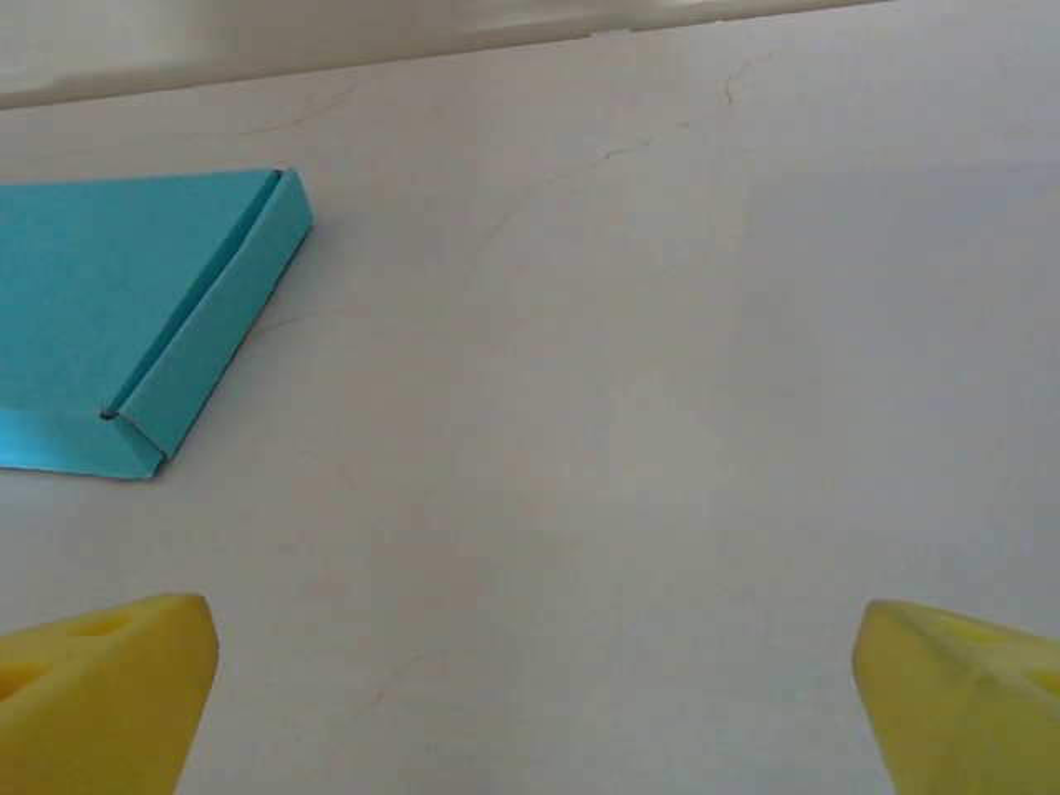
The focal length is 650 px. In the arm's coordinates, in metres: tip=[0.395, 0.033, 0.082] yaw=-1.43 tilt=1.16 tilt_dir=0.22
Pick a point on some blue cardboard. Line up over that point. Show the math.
Blue cardboard: pixel (138, 282)
Spot straight below the gripper: (586, 738)
Gap right in the image ≈ -0.156 m
Gap up in the image ≈ 0.150 m
Image right, in the arm's axes = (cos(yaw), sin(yaw)) = (cos(-1.43), sin(-1.43)) = (0.140, -0.990)
Image up, in the arm's axes = (-sin(yaw), cos(yaw)) = (0.990, 0.140)
Move = gap right × image right + gap up × image up = -0.156 × (0.140, -0.990) + 0.150 × (0.990, 0.140) = (0.127, 0.175) m
Goal = tip + move = (0.395, 0.033) + (0.127, 0.175) = (0.522, 0.208) m
Length of the move = √(0.127² + 0.175²) = 0.216 m
Lined up before moving (within 0.02 m)? 0.216 ≥ 0.02, so no
